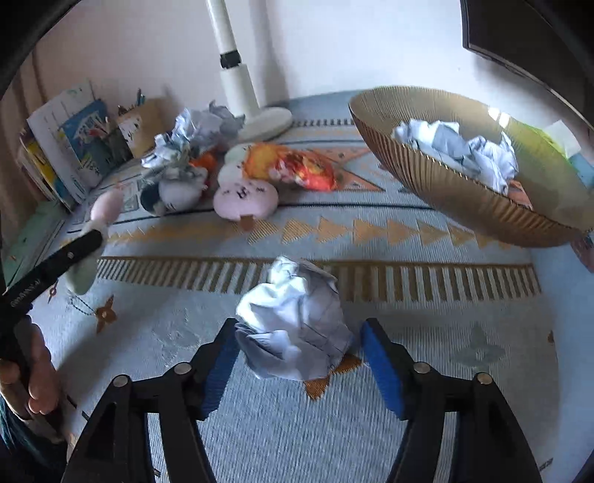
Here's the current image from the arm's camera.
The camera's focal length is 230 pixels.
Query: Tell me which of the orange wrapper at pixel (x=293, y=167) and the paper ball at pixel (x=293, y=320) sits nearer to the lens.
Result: Looks like the paper ball.
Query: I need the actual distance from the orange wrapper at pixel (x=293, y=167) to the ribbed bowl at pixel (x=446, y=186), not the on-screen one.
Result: Around 12.8cm, point to point.
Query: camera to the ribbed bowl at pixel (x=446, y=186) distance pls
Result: 10.5cm or so.
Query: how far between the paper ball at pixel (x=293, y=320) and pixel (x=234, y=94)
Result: Roughly 37.2cm in a straight line.
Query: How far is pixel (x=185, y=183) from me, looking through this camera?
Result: Approximately 20.0cm.
